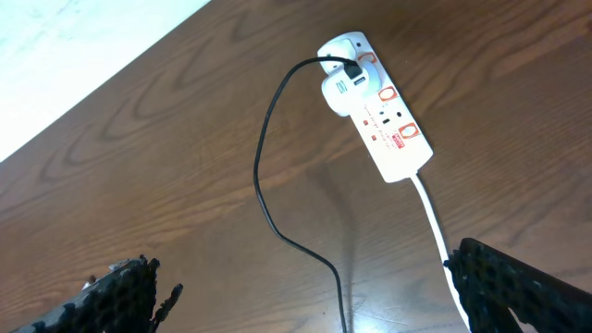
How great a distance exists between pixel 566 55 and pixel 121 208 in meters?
0.69

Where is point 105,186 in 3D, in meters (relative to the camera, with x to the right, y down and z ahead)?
(-0.359, 0.041, 0.571)

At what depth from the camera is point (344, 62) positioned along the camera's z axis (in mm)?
363

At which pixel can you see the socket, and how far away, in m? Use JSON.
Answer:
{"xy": [393, 139], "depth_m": 0.367}

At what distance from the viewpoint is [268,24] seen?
0.48m

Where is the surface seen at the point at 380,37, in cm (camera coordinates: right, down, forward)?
(12.0, -17.6, 41.1)

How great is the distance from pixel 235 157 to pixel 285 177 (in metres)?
0.09

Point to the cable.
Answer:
[255, 178]

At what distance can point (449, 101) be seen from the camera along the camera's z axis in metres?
0.37

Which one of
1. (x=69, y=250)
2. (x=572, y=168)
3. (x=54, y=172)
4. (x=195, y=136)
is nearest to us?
(x=572, y=168)

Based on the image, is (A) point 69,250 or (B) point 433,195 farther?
(A) point 69,250

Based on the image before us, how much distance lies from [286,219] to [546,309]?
1.250 ft

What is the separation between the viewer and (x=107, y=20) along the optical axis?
1.583 ft

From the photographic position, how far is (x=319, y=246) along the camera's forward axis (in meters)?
0.41

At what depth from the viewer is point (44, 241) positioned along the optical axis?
0.62 metres

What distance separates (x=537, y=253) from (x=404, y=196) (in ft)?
0.49

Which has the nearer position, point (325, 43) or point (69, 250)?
point (325, 43)

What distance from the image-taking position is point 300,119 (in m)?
0.44

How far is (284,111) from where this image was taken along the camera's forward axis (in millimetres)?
451
